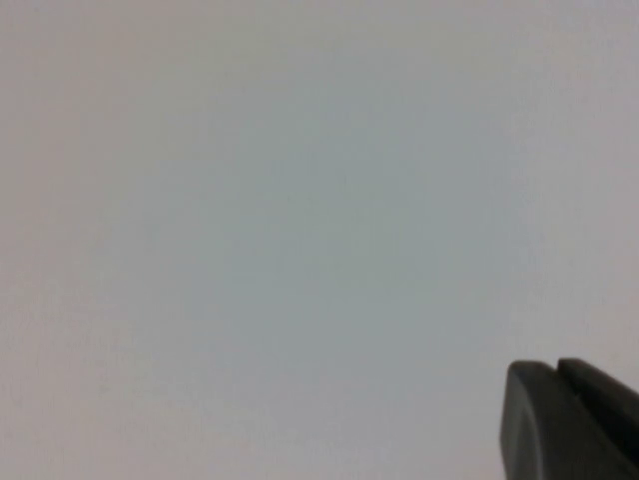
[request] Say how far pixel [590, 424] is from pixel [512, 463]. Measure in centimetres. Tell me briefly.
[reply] Roughly 2.6 centimeters.
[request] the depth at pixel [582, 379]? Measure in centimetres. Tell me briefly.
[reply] Somewhere near 10.1 centimeters.
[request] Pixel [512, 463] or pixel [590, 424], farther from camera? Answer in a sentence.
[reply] My answer is pixel [512, 463].
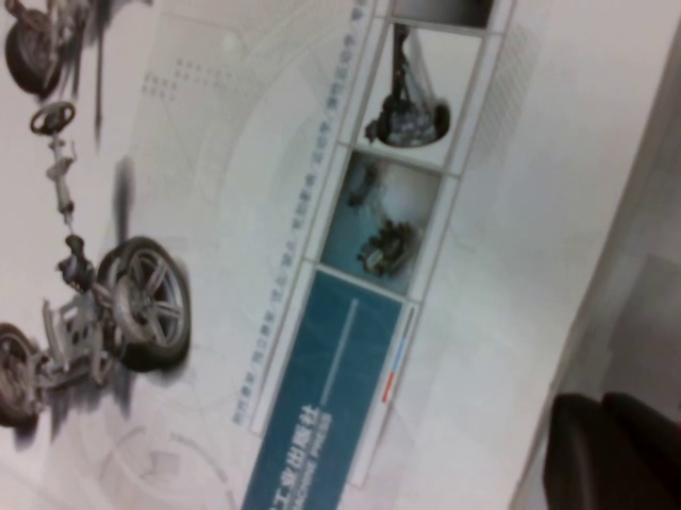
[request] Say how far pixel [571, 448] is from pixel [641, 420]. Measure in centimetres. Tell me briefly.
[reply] Roughly 1.2 centimeters.
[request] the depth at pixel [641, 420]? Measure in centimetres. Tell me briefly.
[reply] Somewhere near 10.2 centimeters.
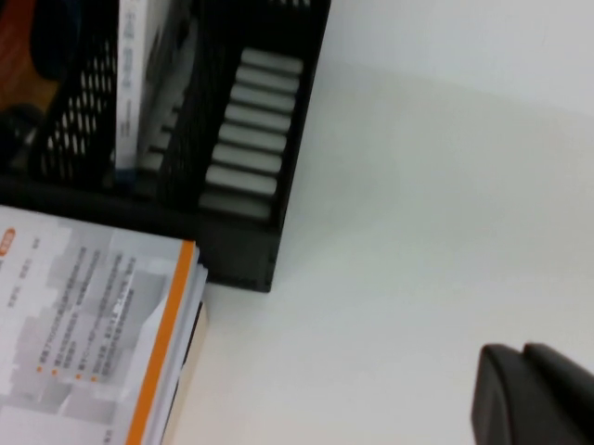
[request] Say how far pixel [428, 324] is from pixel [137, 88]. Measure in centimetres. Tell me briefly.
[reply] Roughly 27.3 centimeters.
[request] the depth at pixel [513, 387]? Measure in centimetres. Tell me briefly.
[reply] Somewhere near 9.5 centimeters.
